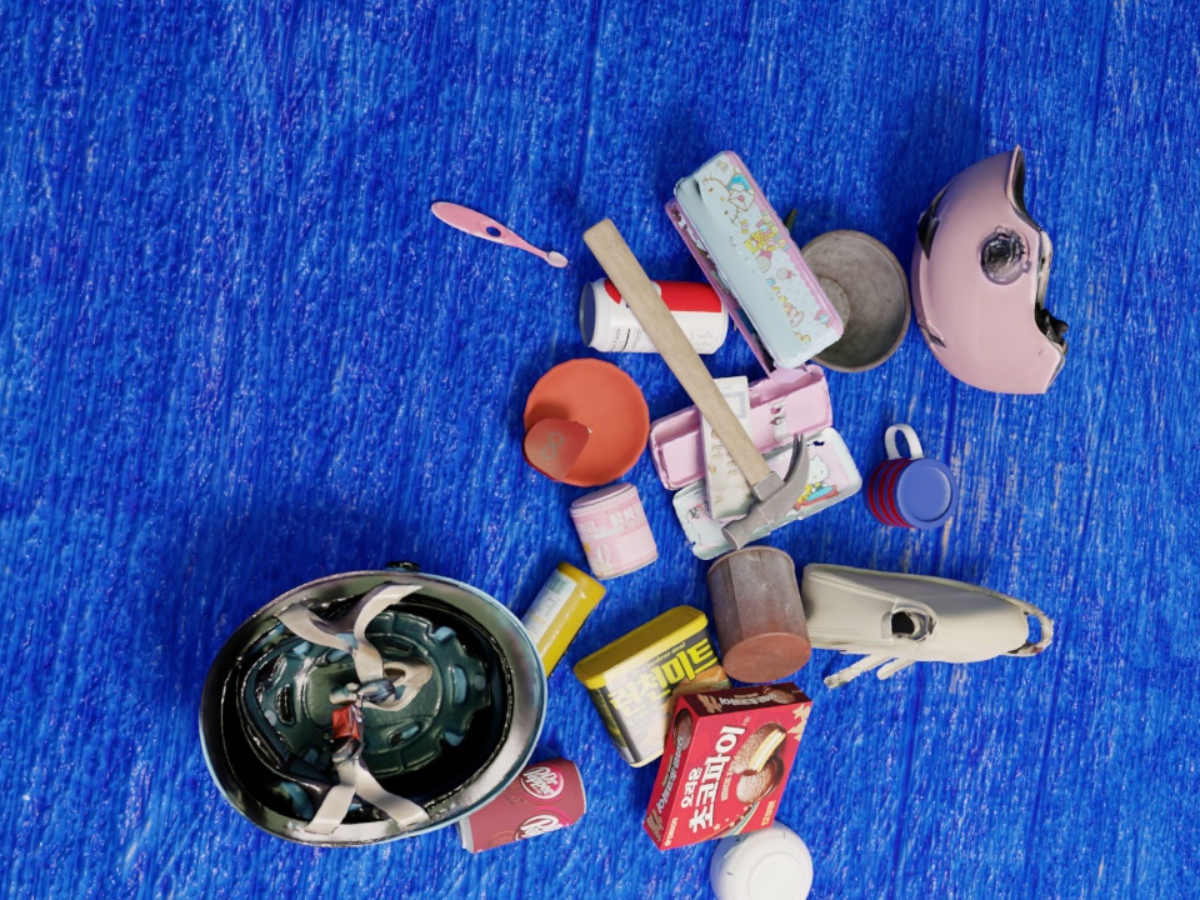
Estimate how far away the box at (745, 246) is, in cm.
110.2
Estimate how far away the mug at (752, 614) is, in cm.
113.4
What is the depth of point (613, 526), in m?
1.067
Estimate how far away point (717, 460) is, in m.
1.115
